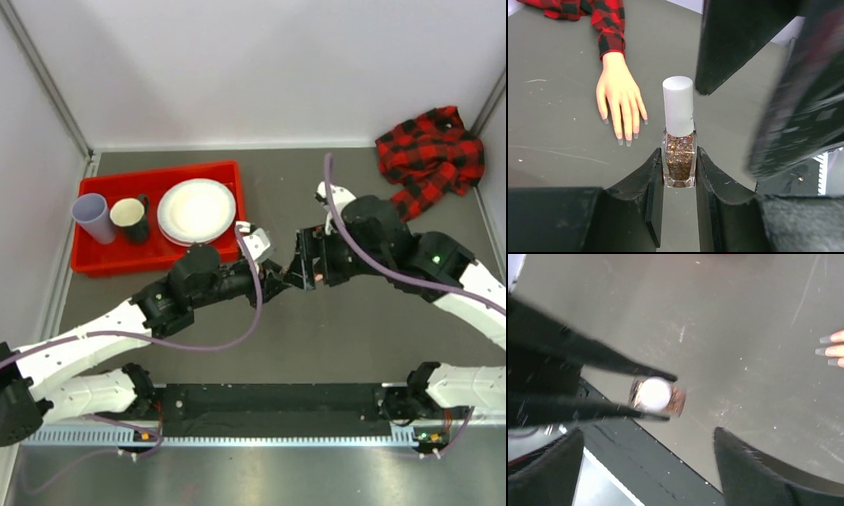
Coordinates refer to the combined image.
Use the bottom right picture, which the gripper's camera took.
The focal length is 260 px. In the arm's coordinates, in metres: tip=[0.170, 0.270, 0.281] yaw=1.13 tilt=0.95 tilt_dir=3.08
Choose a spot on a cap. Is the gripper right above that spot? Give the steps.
Cap: at (655, 393)
Where the gripper would land: (731, 408)
Offset right in the picture ≈ 0.003 m
Offset up in the picture ≈ 0.021 m
Picture right, in the arm's axes = (cos(yaw), sin(yaw)) = (cos(1.13), sin(1.13)) = (0.427, 0.904)
Picture up, in the arm's axes = (-sin(yaw), cos(yaw)) = (-0.904, 0.427)
Move = offset right × picture right + offset up × picture up = 0.003 × (0.427, 0.904) + 0.021 × (-0.904, 0.427) = (-0.018, 0.012) m
New position = tip + move = (0.170, 0.270) + (-0.018, 0.012) = (0.152, 0.282) m
Length of the move = √((-0.018)² + 0.012²) = 0.022 m
Lined up (within 0.02 m)? 0.022 ≥ 0.02, so no
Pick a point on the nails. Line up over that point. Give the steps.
Nails: at (823, 351)
Where the gripper would land: (731, 408)
Offset right in the picture ≈ 0.117 m
Offset up in the picture ≈ 0.080 m
Picture right, in the arm's axes = (cos(yaw), sin(yaw)) = (cos(1.13), sin(1.13)) = (0.427, 0.904)
Picture up, in the arm's axes = (-sin(yaw), cos(yaw)) = (-0.904, 0.427)
Move = offset right × picture right + offset up × picture up = 0.117 × (0.427, 0.904) + 0.080 × (-0.904, 0.427) = (-0.022, 0.140) m
New position = tip + move = (0.170, 0.270) + (-0.022, 0.140) = (0.148, 0.410) m
Length of the move = √((-0.022)² + 0.140²) = 0.142 m
Lined up already (within 0.02 m)? 0.142 ≥ 0.02, so no
